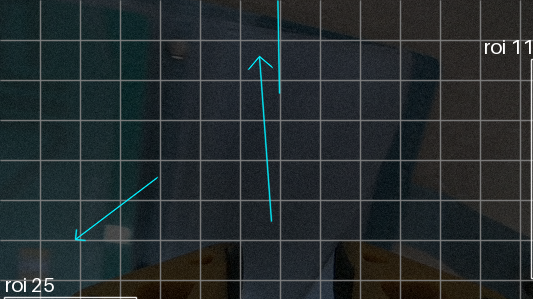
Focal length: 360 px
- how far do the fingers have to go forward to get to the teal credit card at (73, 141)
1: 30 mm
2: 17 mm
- 2: 17 mm
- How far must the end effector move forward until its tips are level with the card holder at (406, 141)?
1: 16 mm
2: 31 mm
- 2: 31 mm
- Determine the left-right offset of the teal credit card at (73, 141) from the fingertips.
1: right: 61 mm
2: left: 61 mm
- 2: left: 61 mm
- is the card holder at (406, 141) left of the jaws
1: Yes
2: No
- 2: No
